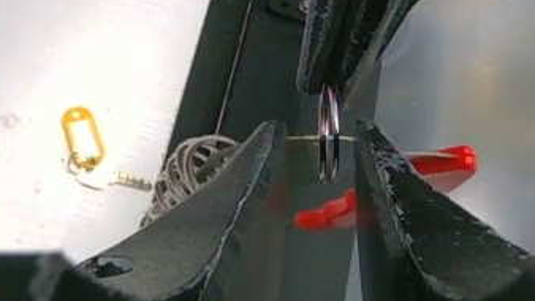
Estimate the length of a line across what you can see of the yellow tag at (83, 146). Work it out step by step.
True size ~ 4.8 cm
Opposite edges: (77, 106), (88, 170)
Apparent size = sqrt((88 - 77)**2 + (170 - 106)**2) = 65 px
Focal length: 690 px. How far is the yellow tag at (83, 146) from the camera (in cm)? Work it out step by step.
Distance from the camera = focal length * true size / apparent size = 690 * 4.8 / 65 = 51.0 cm
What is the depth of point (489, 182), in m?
0.63
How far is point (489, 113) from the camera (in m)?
0.66
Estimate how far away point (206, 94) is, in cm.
55.8
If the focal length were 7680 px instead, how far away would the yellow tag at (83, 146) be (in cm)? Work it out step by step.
Distance from the camera = focal length * true size / apparent size = 7680 * 4.8 / 65 = 567.1 cm
